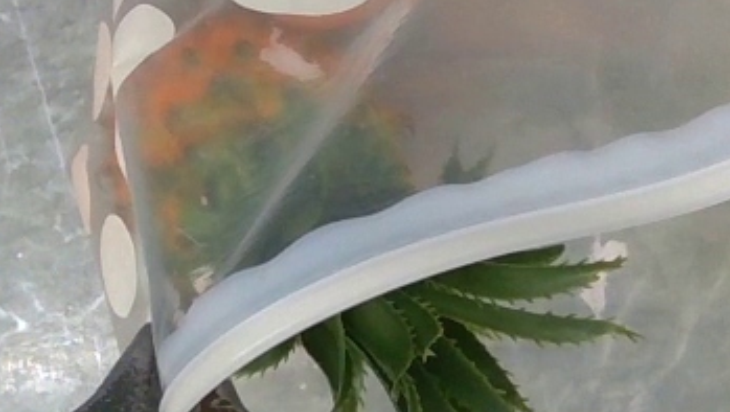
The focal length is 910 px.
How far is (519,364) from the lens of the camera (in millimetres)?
393

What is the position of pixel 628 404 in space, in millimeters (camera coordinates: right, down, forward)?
(109, 84, 400)

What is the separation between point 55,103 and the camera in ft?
1.171

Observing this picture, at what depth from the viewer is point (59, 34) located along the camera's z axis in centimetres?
35.2

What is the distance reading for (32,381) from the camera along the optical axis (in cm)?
38.0

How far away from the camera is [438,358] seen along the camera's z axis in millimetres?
152

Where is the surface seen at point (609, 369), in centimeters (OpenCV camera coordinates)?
(10.0, 6.9, 39.6)

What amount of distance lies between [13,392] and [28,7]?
168 mm

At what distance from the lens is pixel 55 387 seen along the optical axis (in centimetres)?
38.2

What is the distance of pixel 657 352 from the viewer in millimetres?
396

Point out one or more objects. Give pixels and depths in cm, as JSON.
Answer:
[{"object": "zipper", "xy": [526, 216], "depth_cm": 9.1}]

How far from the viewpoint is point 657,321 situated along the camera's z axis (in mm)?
393
